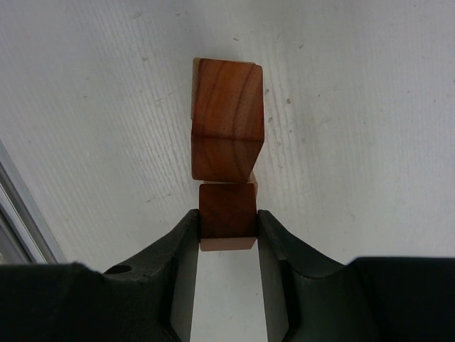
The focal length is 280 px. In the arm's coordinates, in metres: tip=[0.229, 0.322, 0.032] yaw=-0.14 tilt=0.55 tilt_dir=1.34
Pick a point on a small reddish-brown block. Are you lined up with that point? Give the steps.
Small reddish-brown block: at (227, 206)
Where the gripper would land: (230, 209)
Offset right in the image ≈ -0.001 m
Offset up in the image ≈ 0.001 m
Image right, in the arm's axes = (cos(yaw), sin(yaw)) = (cos(-0.14), sin(-0.14)) = (0.990, -0.140)
Image up, in the arm's axes = (-sin(yaw), cos(yaw)) = (0.140, 0.990)
Move = offset right × image right + offset up × image up = -0.001 × (0.990, -0.140) + 0.001 × (0.140, 0.990) = (-0.001, 0.001) m
New position = tip + move = (0.229, 0.322) + (-0.001, 0.001) = (0.228, 0.323) m
Length of the move = √((-0.001)² + 0.001²) = 0.001 m
Lined up (within 0.02 m)? 0.001 < 0.02, so yes
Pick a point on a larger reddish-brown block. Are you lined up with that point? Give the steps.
Larger reddish-brown block: at (227, 121)
Where the gripper would land: (230, 209)
Offset right in the image ≈ -0.002 m
Offset up in the image ≈ 0.047 m
Image right, in the arm's axes = (cos(yaw), sin(yaw)) = (cos(-0.14), sin(-0.14)) = (0.990, -0.140)
Image up, in the arm's axes = (-sin(yaw), cos(yaw)) = (0.140, 0.990)
Move = offset right × image right + offset up × image up = -0.002 × (0.990, -0.140) + 0.047 × (0.140, 0.990) = (0.005, 0.047) m
New position = tip + move = (0.229, 0.322) + (0.005, 0.047) = (0.234, 0.369) m
Length of the move = √(0.005² + 0.047²) = 0.047 m
Lined up (within 0.02 m)? 0.047 ≥ 0.02, so no
